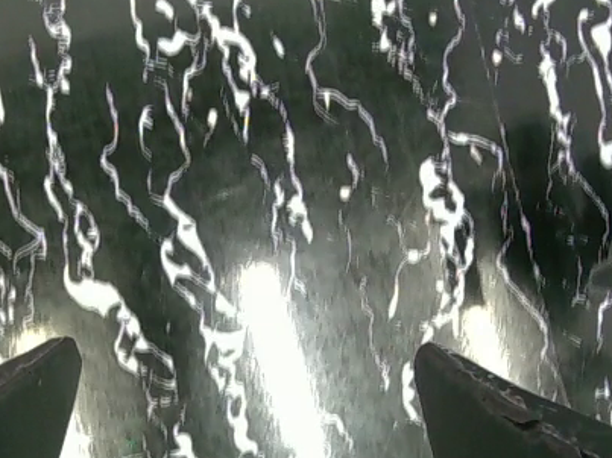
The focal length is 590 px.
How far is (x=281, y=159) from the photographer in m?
0.35

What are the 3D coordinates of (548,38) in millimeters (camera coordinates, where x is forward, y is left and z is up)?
(410, -157, 123)

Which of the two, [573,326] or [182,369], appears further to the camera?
[573,326]

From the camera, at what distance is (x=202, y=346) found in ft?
1.09

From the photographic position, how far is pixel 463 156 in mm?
386

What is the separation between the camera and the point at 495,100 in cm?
39.6

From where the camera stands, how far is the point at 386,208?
36.9 centimetres

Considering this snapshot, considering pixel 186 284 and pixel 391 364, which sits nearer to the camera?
pixel 186 284

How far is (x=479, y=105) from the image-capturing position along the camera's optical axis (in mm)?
392

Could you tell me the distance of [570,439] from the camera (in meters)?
0.09

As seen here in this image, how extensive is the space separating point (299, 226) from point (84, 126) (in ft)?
0.44

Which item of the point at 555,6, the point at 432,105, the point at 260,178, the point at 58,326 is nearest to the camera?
the point at 58,326

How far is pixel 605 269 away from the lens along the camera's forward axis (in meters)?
0.32

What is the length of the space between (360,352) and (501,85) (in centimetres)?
19.4

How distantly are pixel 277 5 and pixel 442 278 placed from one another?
19.3 centimetres

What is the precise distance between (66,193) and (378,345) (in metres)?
0.20

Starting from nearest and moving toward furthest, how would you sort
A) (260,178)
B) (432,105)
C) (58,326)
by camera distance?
(58,326) → (260,178) → (432,105)

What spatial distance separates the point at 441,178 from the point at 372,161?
0.150ft

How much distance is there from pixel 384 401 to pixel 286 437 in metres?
0.07

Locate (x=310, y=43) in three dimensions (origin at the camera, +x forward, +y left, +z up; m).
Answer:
(0.366, -0.002, 0.111)

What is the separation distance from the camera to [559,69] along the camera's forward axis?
1.345ft

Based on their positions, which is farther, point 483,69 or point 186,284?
point 483,69

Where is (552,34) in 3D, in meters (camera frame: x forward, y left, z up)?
(0.411, -0.159, 0.126)
